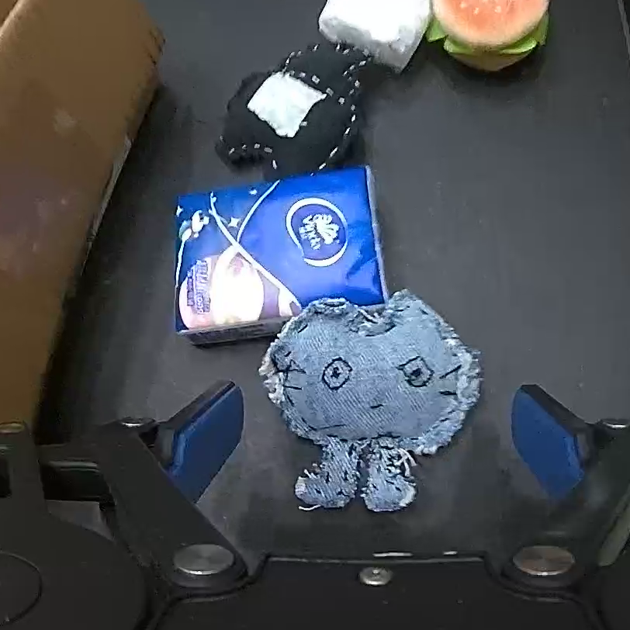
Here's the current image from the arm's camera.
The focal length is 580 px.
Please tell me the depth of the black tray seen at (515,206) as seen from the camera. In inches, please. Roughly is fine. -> 8 inches
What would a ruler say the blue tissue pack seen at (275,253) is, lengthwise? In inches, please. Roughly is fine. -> 3 inches
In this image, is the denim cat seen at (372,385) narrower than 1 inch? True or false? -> False
